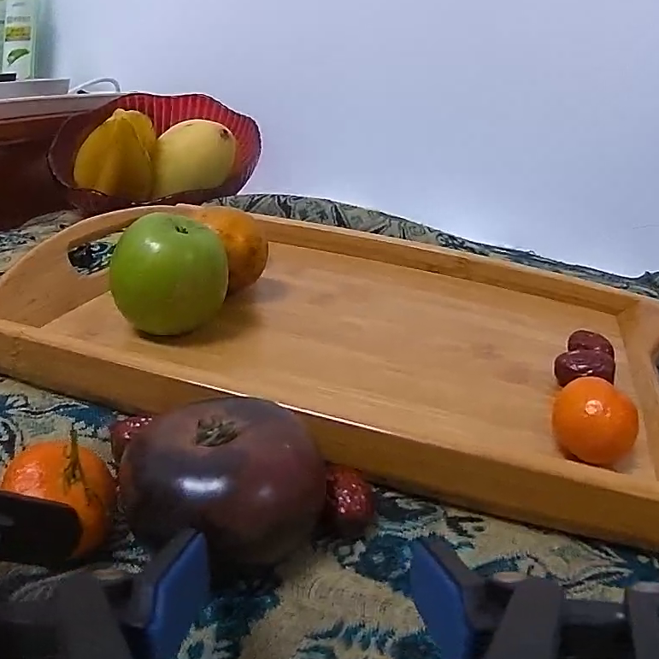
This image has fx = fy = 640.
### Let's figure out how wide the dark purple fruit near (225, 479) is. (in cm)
6.5 centimetres

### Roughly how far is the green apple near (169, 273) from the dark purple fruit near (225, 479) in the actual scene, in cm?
13.8 centimetres

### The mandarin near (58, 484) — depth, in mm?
192 millimetres

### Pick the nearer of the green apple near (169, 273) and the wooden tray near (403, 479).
The wooden tray

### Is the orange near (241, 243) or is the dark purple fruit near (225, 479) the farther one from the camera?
The orange

